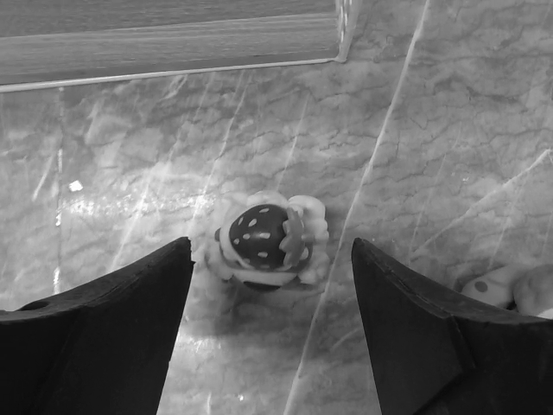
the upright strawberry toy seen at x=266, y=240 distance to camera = 10 centimeters
